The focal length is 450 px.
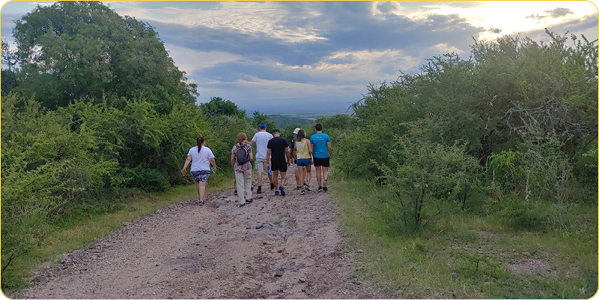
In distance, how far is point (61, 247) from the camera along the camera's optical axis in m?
7.25

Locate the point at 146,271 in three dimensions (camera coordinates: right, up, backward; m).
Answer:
(-2.11, -1.67, -6.14)

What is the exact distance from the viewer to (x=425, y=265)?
18.8 ft

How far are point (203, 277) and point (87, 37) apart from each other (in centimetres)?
1577

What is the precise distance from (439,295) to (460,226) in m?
2.98

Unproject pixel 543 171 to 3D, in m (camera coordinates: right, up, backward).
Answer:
(4.15, -0.36, -7.59)

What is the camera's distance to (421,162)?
23.9 ft

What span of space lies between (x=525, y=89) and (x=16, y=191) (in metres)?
9.65

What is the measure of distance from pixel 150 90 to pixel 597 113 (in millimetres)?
15094

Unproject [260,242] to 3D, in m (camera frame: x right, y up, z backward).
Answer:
(-0.66, -1.59, -7.65)

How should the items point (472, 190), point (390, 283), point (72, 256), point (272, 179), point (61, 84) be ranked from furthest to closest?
point (61, 84) → point (272, 179) → point (472, 190) → point (72, 256) → point (390, 283)

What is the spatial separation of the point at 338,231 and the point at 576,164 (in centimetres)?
497

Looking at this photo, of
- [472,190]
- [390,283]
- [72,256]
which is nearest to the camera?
[390,283]

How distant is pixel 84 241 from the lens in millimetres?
7688

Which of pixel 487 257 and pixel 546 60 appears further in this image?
pixel 546 60

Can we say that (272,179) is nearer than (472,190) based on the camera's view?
No

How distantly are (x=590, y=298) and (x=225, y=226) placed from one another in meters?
6.29

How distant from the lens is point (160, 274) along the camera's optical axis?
595 centimetres

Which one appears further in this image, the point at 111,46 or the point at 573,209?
the point at 111,46

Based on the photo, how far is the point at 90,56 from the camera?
689 inches

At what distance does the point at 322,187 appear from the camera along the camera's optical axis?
40.9 ft

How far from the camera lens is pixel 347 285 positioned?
17.7ft

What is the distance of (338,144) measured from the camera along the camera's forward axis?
17.0 metres
